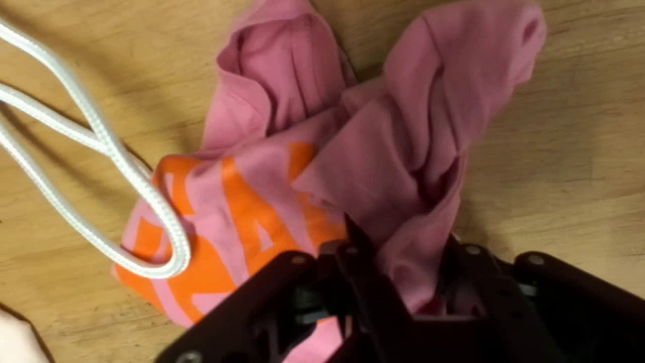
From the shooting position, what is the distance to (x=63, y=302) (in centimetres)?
22.5

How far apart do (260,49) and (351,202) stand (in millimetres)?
70

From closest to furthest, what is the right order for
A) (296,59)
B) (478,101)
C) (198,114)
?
(478,101)
(296,59)
(198,114)

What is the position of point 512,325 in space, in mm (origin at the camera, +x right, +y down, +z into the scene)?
(43, 32, 84)

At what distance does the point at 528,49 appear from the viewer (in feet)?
0.41

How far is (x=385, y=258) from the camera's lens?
5.02 inches

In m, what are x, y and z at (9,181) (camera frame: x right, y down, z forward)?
(-0.162, -0.001, 0.190)

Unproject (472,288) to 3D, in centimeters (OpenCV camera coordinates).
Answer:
(4.2, 2.9, 10.3)

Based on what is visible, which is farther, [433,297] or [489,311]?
[433,297]

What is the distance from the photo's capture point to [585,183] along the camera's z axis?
16.6 cm

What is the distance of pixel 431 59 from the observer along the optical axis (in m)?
0.13

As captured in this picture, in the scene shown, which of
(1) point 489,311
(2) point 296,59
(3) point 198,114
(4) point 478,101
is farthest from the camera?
(3) point 198,114

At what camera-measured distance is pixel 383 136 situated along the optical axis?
0.13m

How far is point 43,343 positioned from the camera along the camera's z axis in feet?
0.80

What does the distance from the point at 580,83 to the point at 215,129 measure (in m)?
0.15

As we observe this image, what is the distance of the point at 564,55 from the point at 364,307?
0.13 metres

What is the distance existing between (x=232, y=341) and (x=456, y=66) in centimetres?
10.8

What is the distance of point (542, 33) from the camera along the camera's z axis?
125 mm

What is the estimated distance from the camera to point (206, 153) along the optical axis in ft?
0.54

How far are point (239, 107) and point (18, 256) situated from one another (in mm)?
168

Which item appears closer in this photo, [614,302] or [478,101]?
[614,302]

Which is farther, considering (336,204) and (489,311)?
(336,204)

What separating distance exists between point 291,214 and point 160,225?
0.07m
